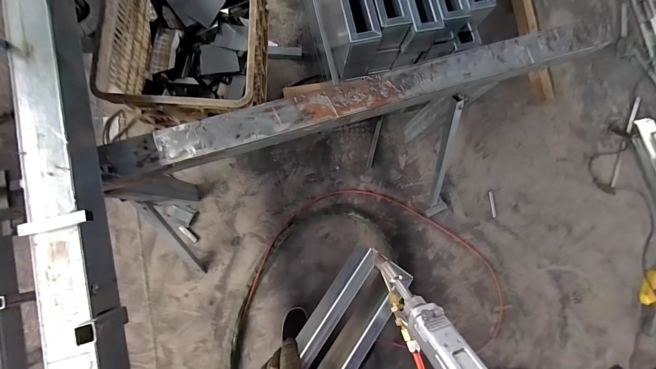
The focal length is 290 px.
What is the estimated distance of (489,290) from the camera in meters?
1.286

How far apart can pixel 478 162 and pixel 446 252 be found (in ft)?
1.502

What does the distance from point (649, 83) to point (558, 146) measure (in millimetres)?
557

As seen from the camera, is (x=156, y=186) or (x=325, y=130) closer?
(x=156, y=186)

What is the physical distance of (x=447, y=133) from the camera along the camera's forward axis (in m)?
0.979

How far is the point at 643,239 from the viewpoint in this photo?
137.1cm

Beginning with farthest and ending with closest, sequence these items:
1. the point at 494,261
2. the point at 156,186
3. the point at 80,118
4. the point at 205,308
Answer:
1. the point at 494,261
2. the point at 205,308
3. the point at 156,186
4. the point at 80,118

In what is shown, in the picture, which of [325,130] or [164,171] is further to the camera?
[325,130]

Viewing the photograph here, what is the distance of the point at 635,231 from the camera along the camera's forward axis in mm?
1372

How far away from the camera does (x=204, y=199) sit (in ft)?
4.003

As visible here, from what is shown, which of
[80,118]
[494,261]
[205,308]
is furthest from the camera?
[494,261]

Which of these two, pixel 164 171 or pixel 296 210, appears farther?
pixel 296 210

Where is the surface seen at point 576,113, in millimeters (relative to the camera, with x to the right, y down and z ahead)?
(1219, -347, 1405)

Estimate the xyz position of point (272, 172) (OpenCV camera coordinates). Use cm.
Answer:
(-24.9, -5.1, 127.6)

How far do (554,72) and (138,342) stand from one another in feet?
7.250

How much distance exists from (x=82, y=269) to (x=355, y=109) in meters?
0.613

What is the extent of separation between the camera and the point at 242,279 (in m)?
1.197

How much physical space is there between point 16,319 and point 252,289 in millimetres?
727

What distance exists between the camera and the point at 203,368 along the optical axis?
1.126 meters

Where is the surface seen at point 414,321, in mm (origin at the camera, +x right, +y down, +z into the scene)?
(96, 153, 319)

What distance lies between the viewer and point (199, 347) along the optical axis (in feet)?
3.739

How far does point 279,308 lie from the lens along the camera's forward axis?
47.01 inches

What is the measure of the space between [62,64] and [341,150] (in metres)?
0.940
